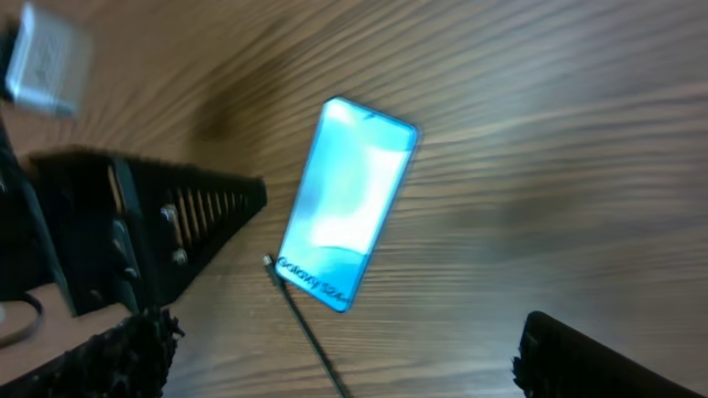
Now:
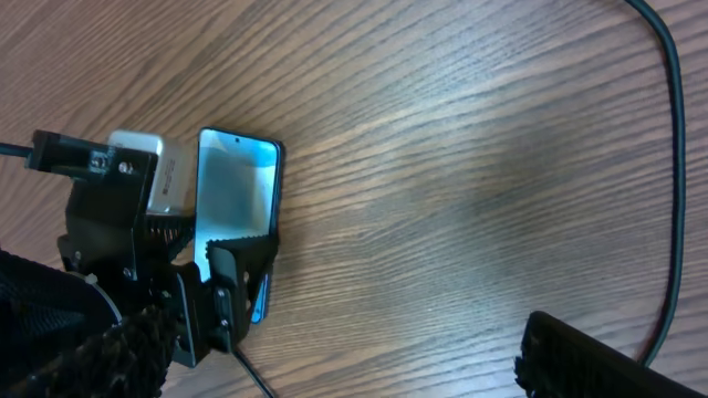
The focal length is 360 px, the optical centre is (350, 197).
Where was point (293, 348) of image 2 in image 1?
[377, 346]
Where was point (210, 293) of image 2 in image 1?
moved
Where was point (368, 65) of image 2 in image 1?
[536, 53]
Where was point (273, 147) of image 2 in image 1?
[408, 129]
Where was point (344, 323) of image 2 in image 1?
[443, 330]
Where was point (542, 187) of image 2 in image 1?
out of view
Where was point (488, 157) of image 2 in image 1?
[667, 174]
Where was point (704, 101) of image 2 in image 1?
out of view
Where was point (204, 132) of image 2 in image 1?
[332, 101]
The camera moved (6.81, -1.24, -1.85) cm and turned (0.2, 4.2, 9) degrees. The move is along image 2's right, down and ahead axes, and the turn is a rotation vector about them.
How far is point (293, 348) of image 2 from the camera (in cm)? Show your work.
Match in image 1: (377, 346)
Lens distortion: small
Corrected for the turn = (377, 346) rotated by (-0.2, -4.2, -9) degrees = (374, 343)
Disparity in x = 374 − 293 = 81 px
Pixels from centre = 374 − 350 = 24 px
Depth = (focal length × move right − pixels from centre × move ahead) / disparity = (360 × 6.81 − 24 × (-1.85)) / 81 = (2451.6 − (-44.4)) / 81 = 2496 / 81 = 30.8 cm
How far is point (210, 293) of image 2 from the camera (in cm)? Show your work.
Match in image 1: it moved, so can't triangulate
Estimated depth ≈ 20.6 cm
